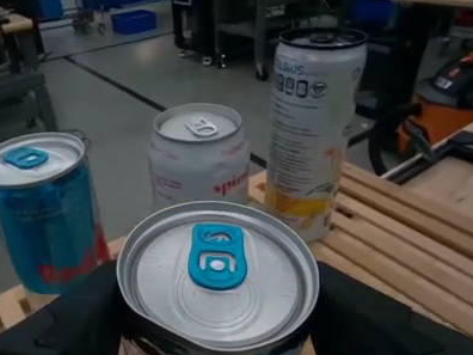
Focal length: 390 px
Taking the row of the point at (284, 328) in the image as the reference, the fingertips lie above it.
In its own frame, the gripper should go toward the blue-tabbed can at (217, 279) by 0.3 cm to the left and 1.1 cm up.
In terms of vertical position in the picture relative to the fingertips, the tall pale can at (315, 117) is further up.
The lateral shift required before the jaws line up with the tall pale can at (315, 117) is 7.3 cm to the right.
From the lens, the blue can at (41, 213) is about 17.4 cm away.
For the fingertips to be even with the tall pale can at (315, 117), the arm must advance 16.0 cm.
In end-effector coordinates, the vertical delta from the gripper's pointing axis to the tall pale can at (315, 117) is 3.0 cm up.
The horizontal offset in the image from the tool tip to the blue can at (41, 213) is 7.6 cm to the left.
